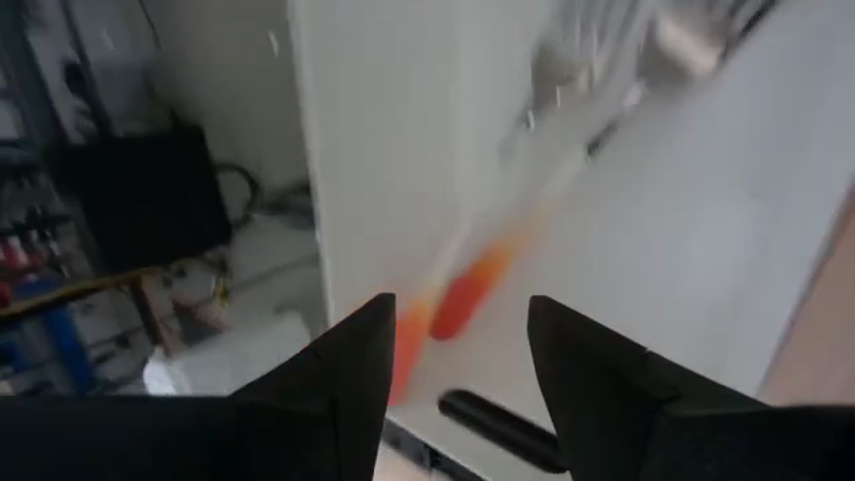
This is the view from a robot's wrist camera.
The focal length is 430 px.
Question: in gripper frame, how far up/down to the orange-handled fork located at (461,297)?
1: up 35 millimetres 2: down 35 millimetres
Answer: 2: down 35 millimetres

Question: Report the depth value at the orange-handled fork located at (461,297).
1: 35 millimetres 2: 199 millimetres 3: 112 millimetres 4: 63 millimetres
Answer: 2: 199 millimetres

